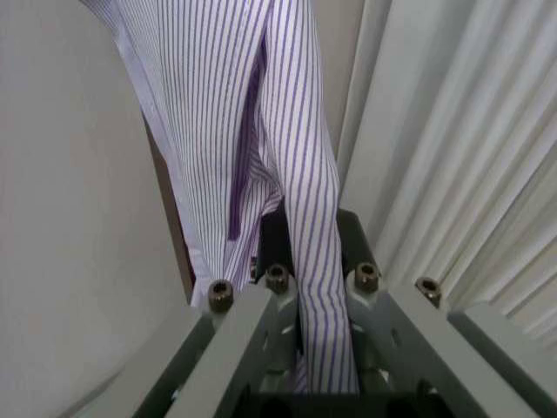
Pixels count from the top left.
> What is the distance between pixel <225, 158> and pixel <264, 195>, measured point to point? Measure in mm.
My estimate is 23 mm.
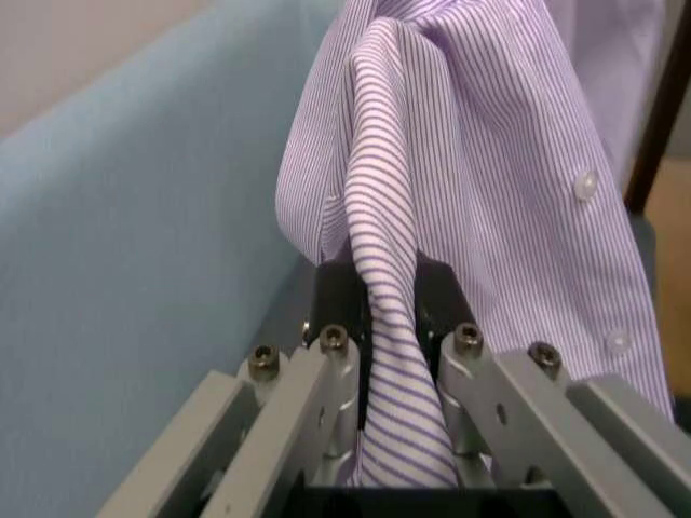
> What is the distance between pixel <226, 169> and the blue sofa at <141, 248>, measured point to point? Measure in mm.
My estimate is 172 mm.
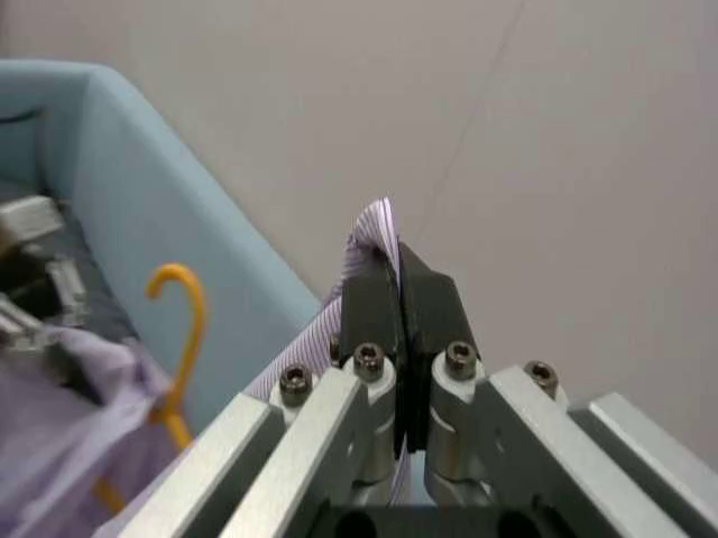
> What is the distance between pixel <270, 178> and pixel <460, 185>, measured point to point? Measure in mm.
My estimate is 440 mm.
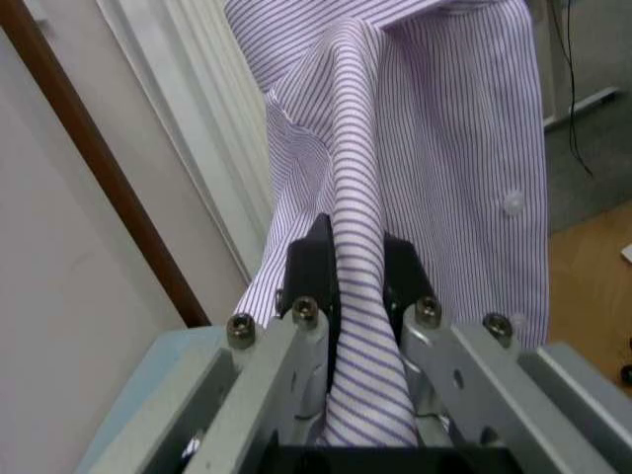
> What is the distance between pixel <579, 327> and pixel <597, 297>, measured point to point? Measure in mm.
My estimate is 123 mm.
